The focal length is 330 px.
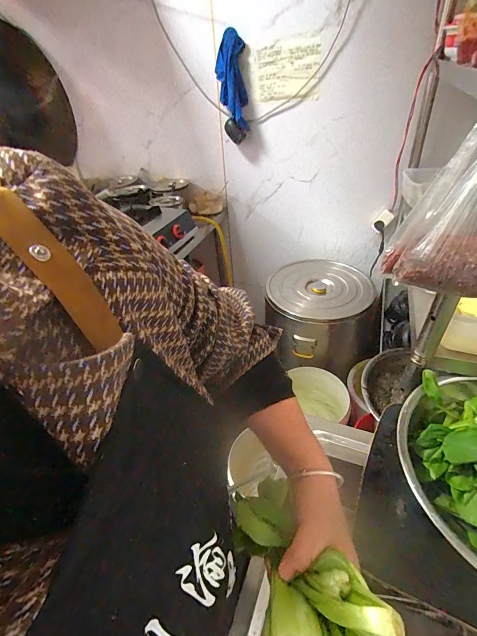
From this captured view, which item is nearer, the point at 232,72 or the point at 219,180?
the point at 232,72

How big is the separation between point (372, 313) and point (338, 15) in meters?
1.086

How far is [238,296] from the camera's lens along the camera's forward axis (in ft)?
1.472

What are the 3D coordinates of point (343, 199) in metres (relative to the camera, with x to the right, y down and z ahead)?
(0.489, -0.553, 1.531)

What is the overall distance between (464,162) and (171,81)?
1.441 meters

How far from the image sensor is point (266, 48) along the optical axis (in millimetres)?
1265

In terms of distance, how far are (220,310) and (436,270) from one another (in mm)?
305

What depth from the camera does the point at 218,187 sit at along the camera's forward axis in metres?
1.631

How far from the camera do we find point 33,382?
161 mm

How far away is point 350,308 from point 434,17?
1136 millimetres

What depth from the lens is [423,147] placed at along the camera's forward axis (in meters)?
1.212

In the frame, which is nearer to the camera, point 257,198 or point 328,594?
point 328,594

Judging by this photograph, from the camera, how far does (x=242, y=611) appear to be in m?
0.495

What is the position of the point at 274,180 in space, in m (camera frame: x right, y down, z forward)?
(0.173, -0.654, 1.569)

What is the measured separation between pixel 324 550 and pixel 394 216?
4.575 feet

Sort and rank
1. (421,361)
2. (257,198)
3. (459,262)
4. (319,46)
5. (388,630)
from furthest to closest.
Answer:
(257,198) → (319,46) → (421,361) → (459,262) → (388,630)

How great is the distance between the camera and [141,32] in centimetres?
137.5

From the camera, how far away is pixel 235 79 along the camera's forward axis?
133.4cm

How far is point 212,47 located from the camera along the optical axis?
4.250 ft

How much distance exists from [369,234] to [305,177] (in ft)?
1.311

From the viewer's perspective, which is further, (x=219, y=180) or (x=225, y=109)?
(x=219, y=180)

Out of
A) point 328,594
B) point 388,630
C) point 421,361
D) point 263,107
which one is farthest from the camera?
point 263,107

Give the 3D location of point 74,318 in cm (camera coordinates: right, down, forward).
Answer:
(-10.0, 0.0, 20.1)
